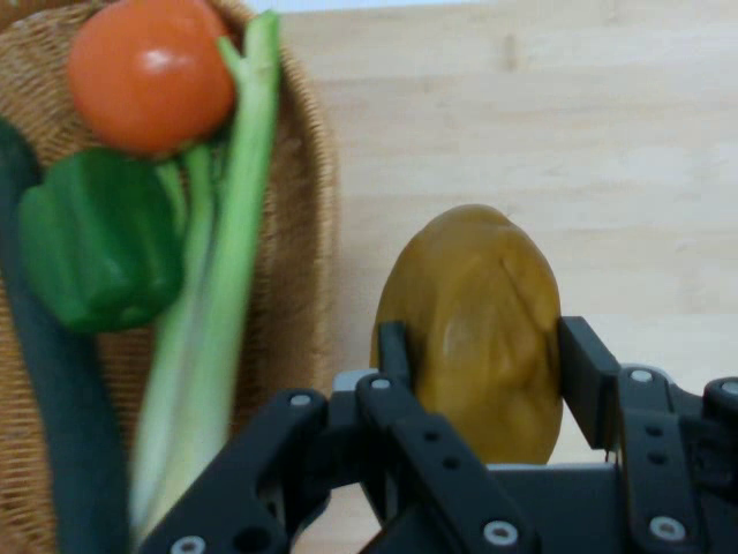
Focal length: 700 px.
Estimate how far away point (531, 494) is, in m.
0.112
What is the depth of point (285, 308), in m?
0.388
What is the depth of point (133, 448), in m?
0.383
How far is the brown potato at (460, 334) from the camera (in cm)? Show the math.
Actual size ~ 5.0 cm
Endpoints: (373, 334), (557, 334)
Size in pixels = 557 - 373 = 184 px
Distance = focal length * actual size / size in pixels = 700 * 5.0 / 184 = 19.0 cm
